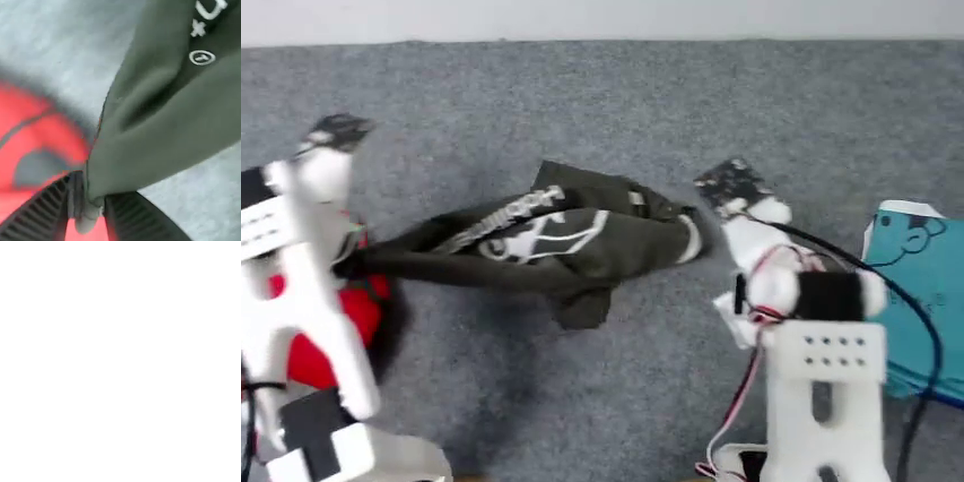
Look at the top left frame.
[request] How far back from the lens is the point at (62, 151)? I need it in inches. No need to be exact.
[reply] 7 in
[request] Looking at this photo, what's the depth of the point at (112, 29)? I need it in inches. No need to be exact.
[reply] 8 in
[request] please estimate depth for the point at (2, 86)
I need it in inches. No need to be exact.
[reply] 8 in
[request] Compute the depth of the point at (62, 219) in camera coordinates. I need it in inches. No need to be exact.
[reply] 4 in
